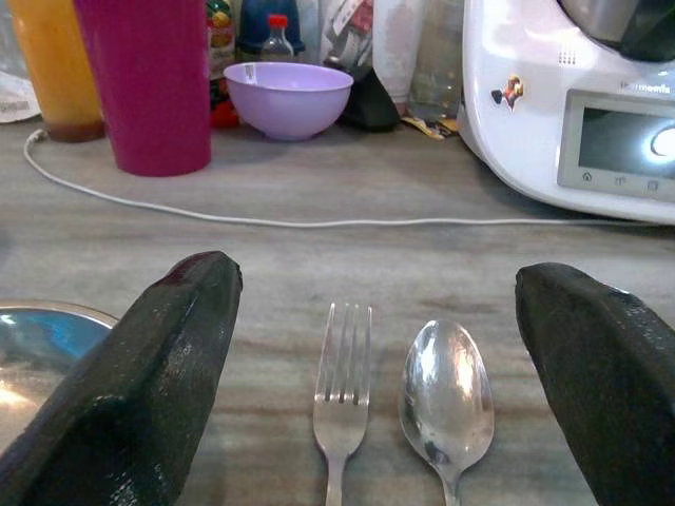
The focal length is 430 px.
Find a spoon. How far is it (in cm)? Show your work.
Pixel: (448, 394)
Endpoints: (399, 412), (494, 412)
Apparent size = 494 − 399 = 95 px
Actual size ≈ 3.8 cm
Depth = focal length × actual size / apparent size = 430 × 3.8 / 95 = 17.2 cm
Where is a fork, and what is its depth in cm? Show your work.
Pixel: (341, 394)
Endpoints: (313, 403), (368, 405)
Apparent size = √((368 − 313)² + (405 − 403)²) = 55 px
Actual size ≈ 2.3 cm
Depth = focal length × actual size / apparent size = 430 × 2.3 / 55 = 18.0 cm
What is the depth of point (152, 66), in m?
0.318
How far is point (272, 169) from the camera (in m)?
0.399
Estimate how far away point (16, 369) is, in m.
0.173
